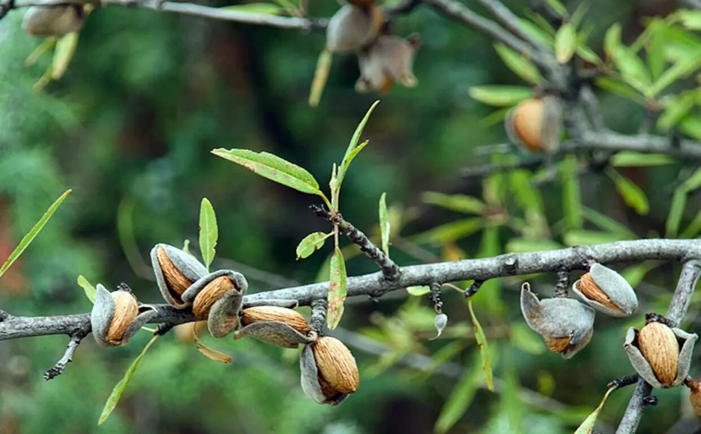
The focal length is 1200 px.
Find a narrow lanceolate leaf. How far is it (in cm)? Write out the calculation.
Location: (272, 169)
Edges: (213, 149), (321, 192)
Apparent span = √((321 - 213)² + (192 - 149)²) = 116 px
Actual span ≈ 4.9 cm
Depth = focal length × actual span / apparent span = 1200 × 4.9 / 116 = 50.7 cm
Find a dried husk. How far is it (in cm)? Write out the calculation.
Location: (558, 320)
Edges: (520, 297), (590, 339)
Apparent span = √((590 - 520)² + (339 - 297)²) = 82 px
Actual span ≈ 3.6 cm
Depth = focal length × actual span / apparent span = 1200 × 3.6 / 82 = 52.7 cm
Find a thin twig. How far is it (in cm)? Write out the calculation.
Location: (361, 242)
Edges: (312, 204), (398, 274)
Apparent span = √((398 - 312)² + (274 - 204)²) = 111 px
Actual span ≈ 4.7 cm
Depth = focal length × actual span / apparent span = 1200 × 4.7 / 111 = 50.8 cm
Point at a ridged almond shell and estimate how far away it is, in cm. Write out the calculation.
Location: (275, 316)
Edges: (242, 312), (308, 324)
Apparent span = √((308 - 242)² + (324 - 312)²) = 67 px
Actual span ≈ 2.9 cm
Depth = focal length × actual span / apparent span = 1200 × 2.9 / 67 = 51.9 cm
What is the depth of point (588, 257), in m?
0.552
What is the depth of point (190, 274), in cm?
52.1
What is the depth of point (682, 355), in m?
0.510
